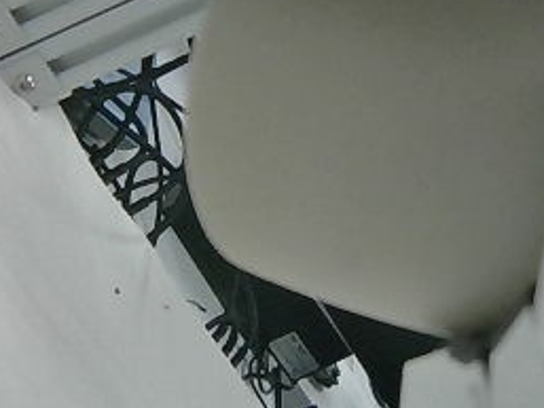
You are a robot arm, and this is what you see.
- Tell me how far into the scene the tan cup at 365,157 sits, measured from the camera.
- Looks like 110 millimeters.
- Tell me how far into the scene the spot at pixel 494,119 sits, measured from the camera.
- Looks like 102 millimeters.
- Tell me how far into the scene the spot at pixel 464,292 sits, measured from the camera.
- Looks like 110 millimeters.
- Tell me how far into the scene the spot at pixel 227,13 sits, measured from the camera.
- Looks like 123 millimeters.
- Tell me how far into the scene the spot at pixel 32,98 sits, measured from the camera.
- Looks like 514 millimeters.
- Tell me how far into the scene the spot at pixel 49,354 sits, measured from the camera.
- Looks like 461 millimeters.
